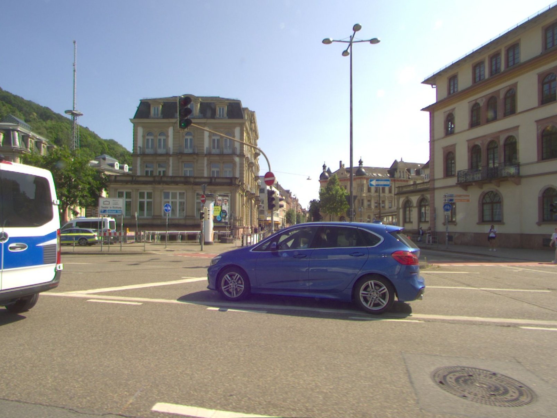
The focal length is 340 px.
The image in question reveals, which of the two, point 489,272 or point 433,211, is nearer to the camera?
point 489,272

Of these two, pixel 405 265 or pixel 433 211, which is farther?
pixel 433 211

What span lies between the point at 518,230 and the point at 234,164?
32.2 metres

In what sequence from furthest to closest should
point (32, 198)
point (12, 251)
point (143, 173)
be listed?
point (143, 173)
point (32, 198)
point (12, 251)

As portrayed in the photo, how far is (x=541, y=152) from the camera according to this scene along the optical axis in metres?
24.4

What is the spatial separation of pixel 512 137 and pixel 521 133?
39.7 inches

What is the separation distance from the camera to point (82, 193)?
37.8m

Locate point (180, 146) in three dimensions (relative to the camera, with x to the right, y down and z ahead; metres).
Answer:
(-13.25, -8.15, 46.10)

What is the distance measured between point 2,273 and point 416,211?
124 feet

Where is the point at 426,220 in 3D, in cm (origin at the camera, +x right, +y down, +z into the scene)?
(1558, 114, 3638)

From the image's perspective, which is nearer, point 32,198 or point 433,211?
point 32,198

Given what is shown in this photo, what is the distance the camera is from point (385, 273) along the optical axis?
5.72 meters

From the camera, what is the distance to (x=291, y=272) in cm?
619

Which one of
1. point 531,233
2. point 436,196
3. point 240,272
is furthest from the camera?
point 436,196

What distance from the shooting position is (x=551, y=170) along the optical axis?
77.7 ft

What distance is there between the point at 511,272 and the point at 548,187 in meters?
15.9

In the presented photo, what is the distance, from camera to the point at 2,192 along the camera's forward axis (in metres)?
4.54

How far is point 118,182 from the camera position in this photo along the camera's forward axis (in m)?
38.6

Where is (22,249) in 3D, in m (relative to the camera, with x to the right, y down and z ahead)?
(-3.64, 0.56, 4.78)

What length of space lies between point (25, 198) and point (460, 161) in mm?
33164

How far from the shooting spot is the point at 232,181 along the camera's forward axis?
40610 mm

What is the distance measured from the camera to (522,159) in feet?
84.1

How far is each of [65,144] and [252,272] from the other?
43.2 meters
